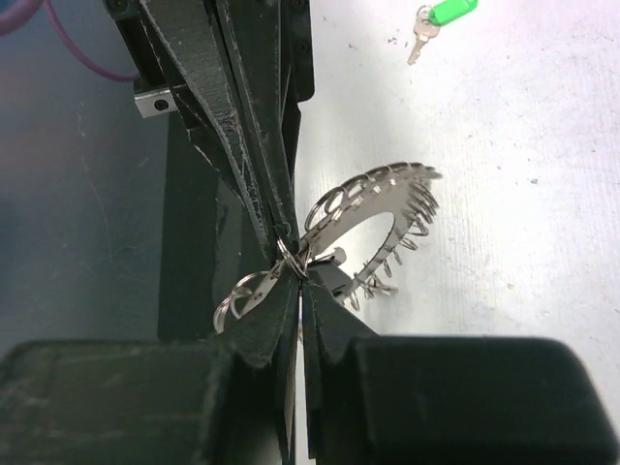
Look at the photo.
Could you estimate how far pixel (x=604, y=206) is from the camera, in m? 0.311 meters.
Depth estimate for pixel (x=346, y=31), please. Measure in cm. 41.0 centimeters.
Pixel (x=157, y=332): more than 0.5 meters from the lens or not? No.
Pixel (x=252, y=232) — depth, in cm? 40.2 centimeters.
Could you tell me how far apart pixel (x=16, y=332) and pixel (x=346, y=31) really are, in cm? 53.7 centimeters.
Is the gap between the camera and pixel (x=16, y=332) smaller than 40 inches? Yes.
